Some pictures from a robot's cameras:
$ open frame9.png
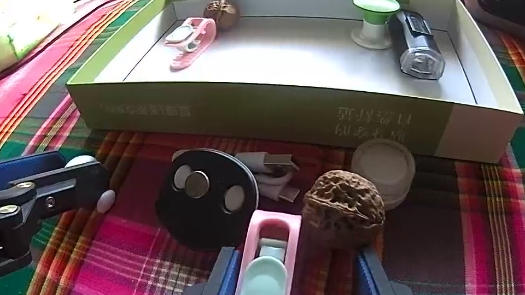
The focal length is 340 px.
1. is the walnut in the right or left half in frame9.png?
right
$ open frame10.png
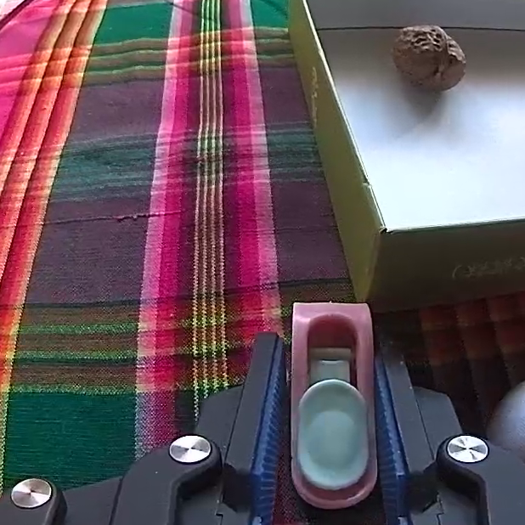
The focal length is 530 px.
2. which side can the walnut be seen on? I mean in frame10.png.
right
